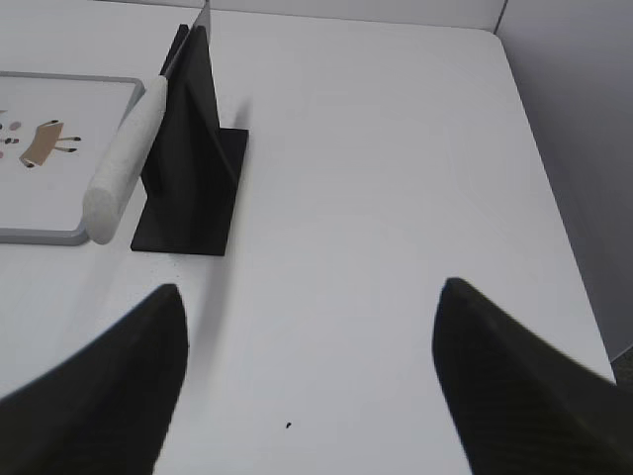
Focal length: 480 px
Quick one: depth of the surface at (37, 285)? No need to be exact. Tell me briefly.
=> Maybe 387 millimetres.
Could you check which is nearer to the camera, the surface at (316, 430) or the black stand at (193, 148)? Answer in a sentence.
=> It's the surface at (316, 430).
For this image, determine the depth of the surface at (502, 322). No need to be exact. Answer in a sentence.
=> The depth is 96 millimetres.
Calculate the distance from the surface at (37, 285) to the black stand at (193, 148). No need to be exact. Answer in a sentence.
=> They're about 163 millimetres apart.
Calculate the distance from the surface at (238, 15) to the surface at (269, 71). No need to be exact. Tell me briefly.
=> About 128 millimetres.
